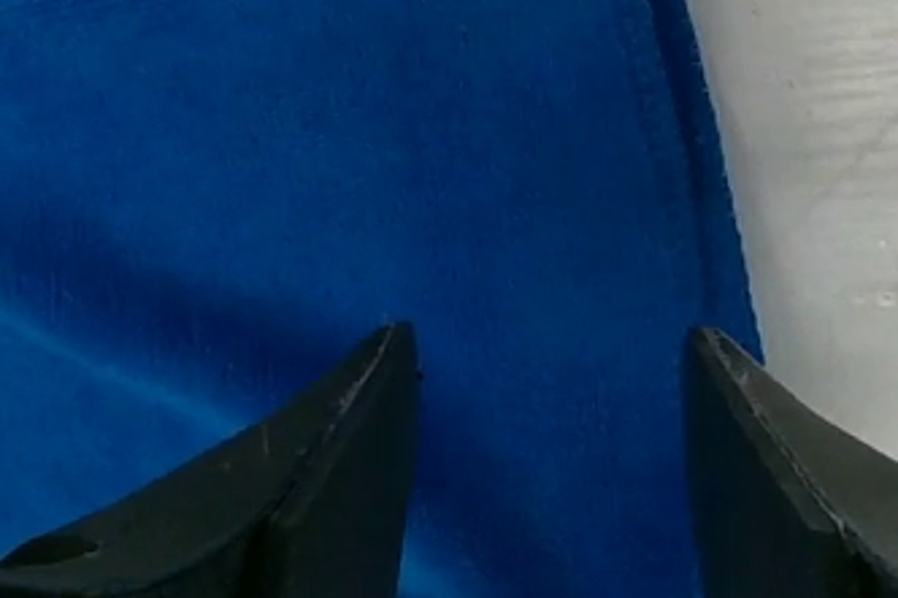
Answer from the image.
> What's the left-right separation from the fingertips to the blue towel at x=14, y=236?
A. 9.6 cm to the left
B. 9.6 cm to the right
A
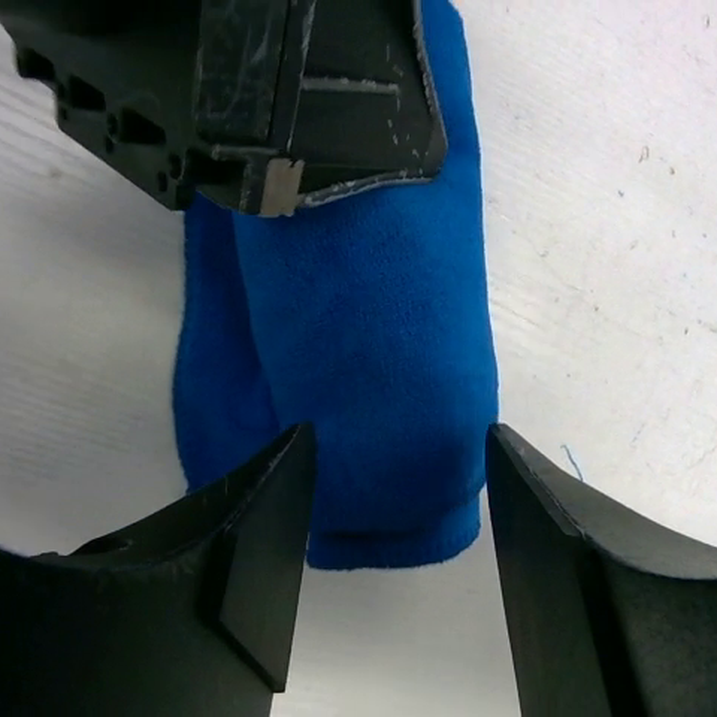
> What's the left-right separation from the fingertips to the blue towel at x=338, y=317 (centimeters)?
1.6 cm to the left
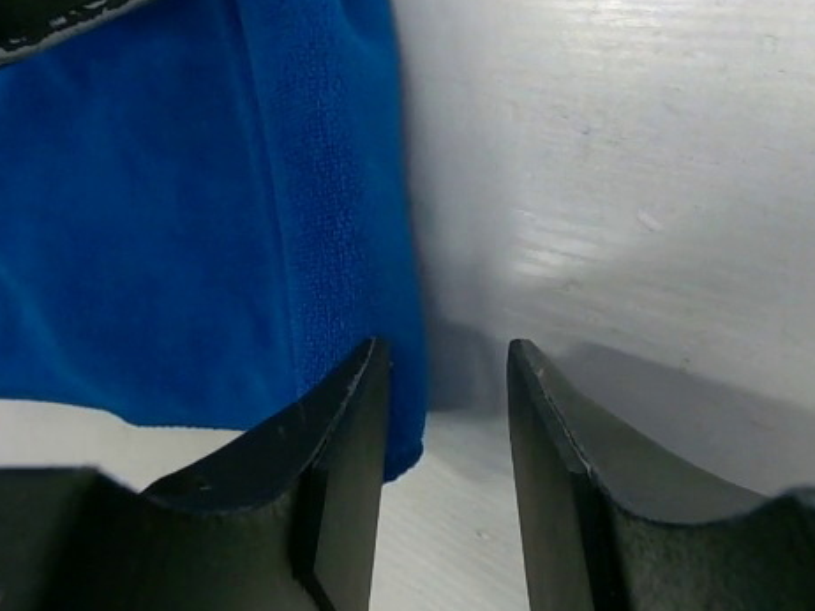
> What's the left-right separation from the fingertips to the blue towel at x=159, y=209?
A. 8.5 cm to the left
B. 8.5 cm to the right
A
